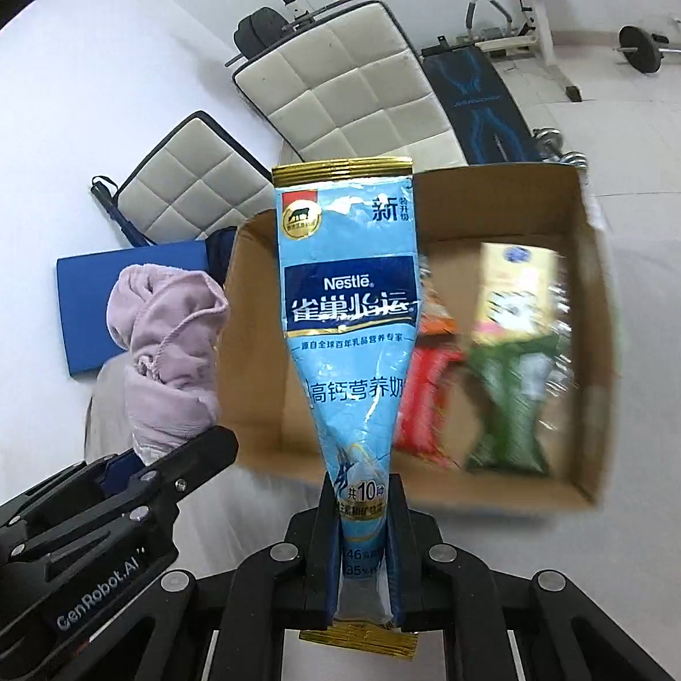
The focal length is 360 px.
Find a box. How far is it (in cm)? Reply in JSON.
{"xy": [465, 206], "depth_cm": 29.6}
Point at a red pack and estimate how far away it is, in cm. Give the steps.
Pixel: (420, 418)
Endpoints: (421, 456), (433, 347)
Size in the image = sqrt((433 - 421)^2 + (456 - 347)^2) = 110 px
Real size ≈ 11.1 cm
Distance from the camera = focal length * real size / size in the image = 360 * 11.1 / 110 = 36.3 cm
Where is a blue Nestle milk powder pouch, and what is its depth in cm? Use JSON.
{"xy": [346, 222], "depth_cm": 7.7}
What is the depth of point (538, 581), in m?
0.061
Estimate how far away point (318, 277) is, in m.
0.078
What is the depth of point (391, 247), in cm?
7.8
